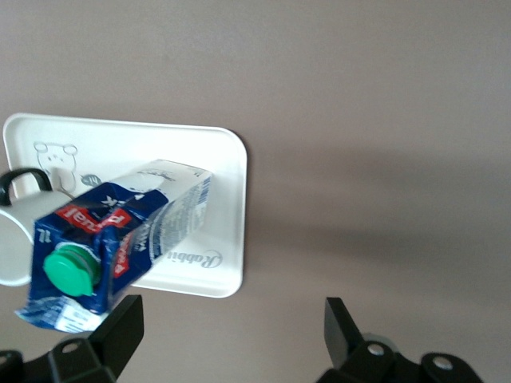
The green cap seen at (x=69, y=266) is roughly 3.3 cm across.
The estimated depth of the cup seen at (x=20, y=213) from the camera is 32.8 cm.
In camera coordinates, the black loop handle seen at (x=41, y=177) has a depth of 37.3 cm.
